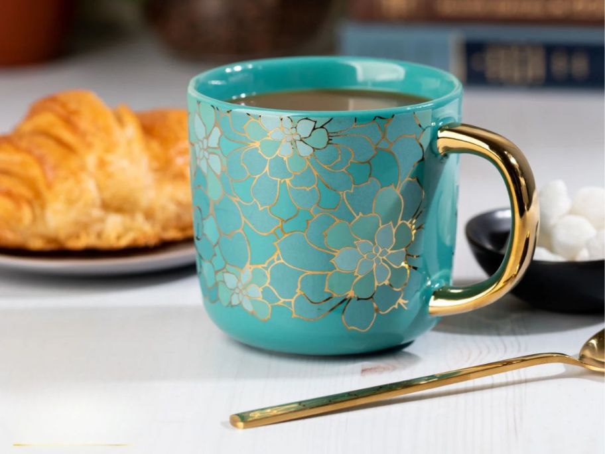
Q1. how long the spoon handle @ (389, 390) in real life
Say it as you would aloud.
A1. Four inches.

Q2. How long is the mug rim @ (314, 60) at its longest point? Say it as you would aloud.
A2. Four inches.

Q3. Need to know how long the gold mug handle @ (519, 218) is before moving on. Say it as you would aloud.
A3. Two inches.

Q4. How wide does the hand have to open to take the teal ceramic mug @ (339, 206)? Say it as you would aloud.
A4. Four inches.

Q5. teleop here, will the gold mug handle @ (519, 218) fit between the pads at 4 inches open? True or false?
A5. True.

